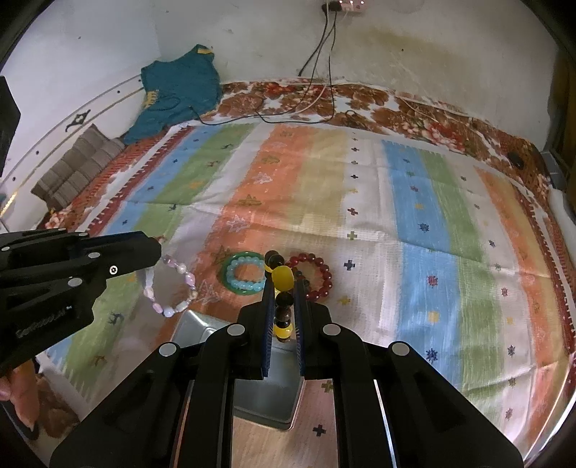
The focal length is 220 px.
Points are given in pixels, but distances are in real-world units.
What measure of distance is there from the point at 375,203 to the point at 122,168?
2.403ft

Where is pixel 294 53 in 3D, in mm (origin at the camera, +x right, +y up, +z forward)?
(29, 790, 724)

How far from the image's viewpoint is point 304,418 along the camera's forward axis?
0.604 feet

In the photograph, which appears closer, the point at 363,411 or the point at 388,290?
the point at 363,411

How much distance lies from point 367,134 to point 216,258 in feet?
1.804

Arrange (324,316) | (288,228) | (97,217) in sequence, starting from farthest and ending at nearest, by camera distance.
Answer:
(97,217) → (288,228) → (324,316)

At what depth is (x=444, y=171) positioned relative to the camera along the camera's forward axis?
1.563 ft

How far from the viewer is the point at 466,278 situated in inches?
11.10

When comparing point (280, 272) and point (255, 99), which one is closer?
point (280, 272)

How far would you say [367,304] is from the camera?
27.5cm

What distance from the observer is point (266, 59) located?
0.774 meters

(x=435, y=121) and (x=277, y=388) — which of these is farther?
(x=435, y=121)

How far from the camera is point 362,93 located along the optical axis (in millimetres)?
716

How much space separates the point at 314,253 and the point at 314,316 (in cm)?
24.4

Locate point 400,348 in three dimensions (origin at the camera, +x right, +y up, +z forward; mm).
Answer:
(40, -40, 64)

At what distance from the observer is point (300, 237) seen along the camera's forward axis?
353mm

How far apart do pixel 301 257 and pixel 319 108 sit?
0.605 m

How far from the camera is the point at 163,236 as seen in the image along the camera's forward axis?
1.183 feet

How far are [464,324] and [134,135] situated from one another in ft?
3.646

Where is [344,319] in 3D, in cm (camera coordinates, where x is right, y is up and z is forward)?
(7.3, -10.7, 26.3)

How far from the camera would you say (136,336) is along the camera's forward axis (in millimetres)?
236

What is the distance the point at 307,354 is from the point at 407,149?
2.129ft

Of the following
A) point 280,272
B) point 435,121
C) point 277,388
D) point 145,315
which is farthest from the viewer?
point 435,121
